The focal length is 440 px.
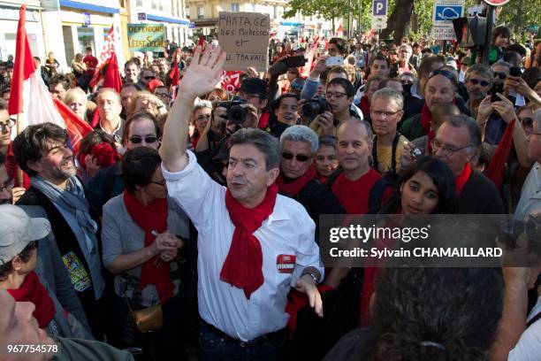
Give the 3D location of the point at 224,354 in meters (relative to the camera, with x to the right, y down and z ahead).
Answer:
(-0.22, 0.83, 2.11)

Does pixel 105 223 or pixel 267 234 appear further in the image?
pixel 105 223

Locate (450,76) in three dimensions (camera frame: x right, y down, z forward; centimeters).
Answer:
(182, -105, 444)

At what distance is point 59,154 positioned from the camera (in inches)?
101

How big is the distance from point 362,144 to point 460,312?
1.90m

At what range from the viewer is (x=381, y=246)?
2211mm

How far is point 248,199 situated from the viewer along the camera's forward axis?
2.12m

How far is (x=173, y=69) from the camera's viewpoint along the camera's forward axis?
792 cm

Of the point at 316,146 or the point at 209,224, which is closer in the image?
the point at 209,224

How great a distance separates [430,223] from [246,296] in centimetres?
99

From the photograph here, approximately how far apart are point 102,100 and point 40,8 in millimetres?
17810

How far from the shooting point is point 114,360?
1.51 metres

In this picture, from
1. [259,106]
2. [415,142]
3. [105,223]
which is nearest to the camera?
[105,223]

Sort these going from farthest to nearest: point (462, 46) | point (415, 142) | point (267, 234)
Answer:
point (462, 46), point (415, 142), point (267, 234)

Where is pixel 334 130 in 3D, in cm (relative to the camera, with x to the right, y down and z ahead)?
(59, -46, 408)

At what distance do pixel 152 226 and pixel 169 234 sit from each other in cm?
18

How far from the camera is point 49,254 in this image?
214 cm

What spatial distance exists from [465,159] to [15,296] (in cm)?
250

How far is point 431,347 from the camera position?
1016 millimetres

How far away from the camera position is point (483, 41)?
5.54m

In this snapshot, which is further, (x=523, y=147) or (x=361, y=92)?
(x=361, y=92)

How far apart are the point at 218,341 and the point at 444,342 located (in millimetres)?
1343

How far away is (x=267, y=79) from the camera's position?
258 inches
